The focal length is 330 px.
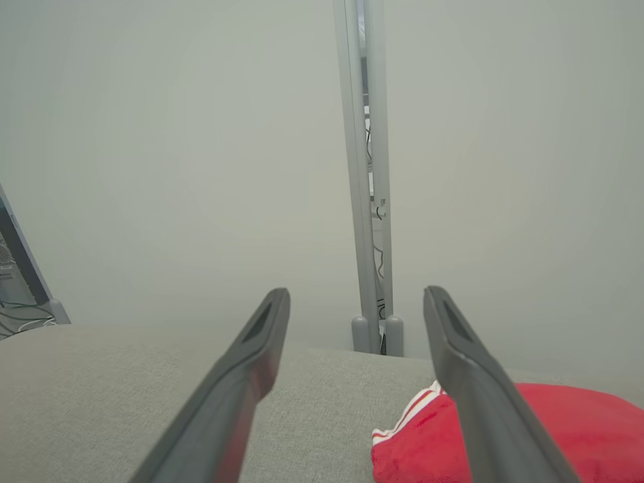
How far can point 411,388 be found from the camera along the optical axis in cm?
35.5

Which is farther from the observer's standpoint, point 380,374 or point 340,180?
point 340,180

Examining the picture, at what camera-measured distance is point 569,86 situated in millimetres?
443

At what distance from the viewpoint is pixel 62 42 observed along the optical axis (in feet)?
2.23

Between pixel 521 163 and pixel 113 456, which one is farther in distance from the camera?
pixel 521 163

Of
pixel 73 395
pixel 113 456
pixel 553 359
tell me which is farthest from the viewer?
pixel 553 359

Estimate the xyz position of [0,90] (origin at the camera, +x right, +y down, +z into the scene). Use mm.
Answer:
(-739, -346, 780)

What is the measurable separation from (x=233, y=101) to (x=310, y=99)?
151 millimetres

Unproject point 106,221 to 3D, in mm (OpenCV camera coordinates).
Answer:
(-524, -50, 845)

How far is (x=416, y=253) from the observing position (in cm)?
62.8

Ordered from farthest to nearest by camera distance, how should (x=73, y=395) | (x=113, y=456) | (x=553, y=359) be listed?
(x=553, y=359) > (x=73, y=395) > (x=113, y=456)

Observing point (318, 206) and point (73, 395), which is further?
point (318, 206)

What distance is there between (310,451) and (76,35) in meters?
0.84

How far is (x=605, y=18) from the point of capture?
0.39 meters

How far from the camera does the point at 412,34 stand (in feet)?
1.61

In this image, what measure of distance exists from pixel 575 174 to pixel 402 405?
17.67 inches

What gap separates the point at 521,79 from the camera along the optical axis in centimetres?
46.3

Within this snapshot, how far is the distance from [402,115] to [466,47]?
133mm

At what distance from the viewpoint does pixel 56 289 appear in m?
1.03

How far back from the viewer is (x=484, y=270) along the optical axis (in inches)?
23.46

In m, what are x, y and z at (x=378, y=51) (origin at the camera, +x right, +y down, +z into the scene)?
(0.091, -0.305, 0.518)

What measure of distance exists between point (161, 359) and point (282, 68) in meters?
0.50

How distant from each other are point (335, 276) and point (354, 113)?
1.068 feet
